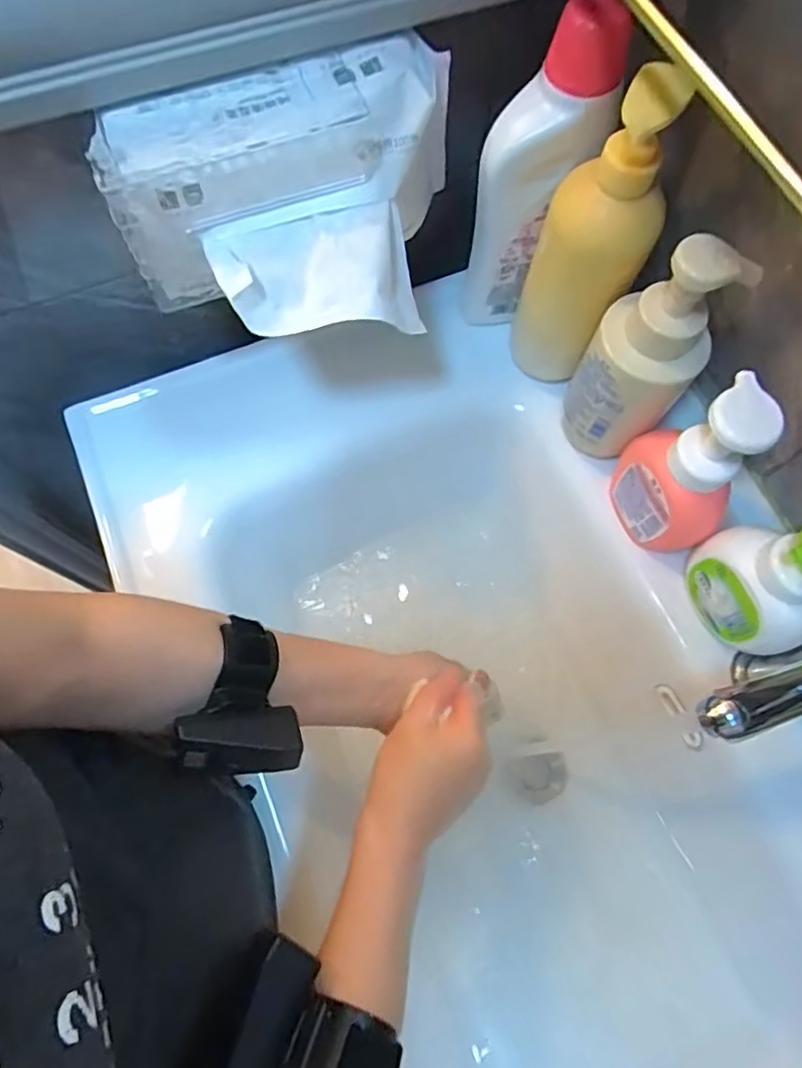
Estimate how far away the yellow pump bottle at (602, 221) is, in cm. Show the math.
Opposite edges: (678, 68), (525, 375)
Real size ≈ 24.5 cm
Apparent size = sqrt((678 - 525)^2 + (375 - 68)^2) = 343 px
Focal length ≈ 610 px
Depth = focal length * real size / apparent size = 610 * 24.5 / 343 = 43.6 cm
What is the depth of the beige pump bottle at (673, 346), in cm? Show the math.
Opposite edges: (722, 239), (580, 452)
Real size ≈ 18.5 cm
Apparent size = sqrt((722 - 580)^2 + (452 - 239)^2) = 256 px
Depth = focal length * real size / apparent size = 610 * 18.5 / 256 = 44.1 cm
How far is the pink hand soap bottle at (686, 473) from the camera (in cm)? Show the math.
Opposite edges: (618, 521), (783, 414)
Real size ≈ 14.1 cm
Apparent size = sqrt((783 - 618)^2 + (521 - 414)^2) = 197 px
Depth = focal length * real size / apparent size = 610 * 14.1 / 197 = 43.7 cm
